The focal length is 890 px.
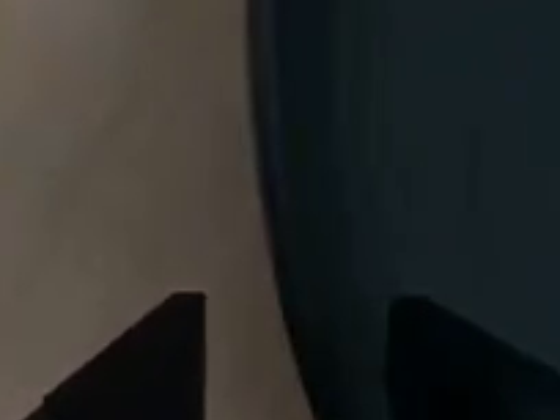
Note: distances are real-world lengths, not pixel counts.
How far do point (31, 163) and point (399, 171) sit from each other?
0.049 m

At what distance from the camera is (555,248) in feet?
0.430

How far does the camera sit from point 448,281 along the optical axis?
0.126 m

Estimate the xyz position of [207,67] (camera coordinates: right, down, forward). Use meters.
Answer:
(-0.010, -0.019, 0.119)

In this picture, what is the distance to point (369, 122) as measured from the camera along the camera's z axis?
0.387 feet

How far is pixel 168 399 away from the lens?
0.256ft

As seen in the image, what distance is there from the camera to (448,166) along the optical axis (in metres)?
0.124

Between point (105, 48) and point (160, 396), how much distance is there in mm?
55

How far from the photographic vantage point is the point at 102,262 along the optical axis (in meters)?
0.117

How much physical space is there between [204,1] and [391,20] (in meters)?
0.025

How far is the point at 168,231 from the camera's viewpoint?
0.394ft

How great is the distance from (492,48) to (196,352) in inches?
2.50

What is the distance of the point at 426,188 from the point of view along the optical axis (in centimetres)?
12.3

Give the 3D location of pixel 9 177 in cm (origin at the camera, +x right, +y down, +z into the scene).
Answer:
(-3.5, -0.4, 11.2)

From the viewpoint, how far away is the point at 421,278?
124 millimetres

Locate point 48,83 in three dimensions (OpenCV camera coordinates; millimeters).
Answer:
(-30, -16, 112)
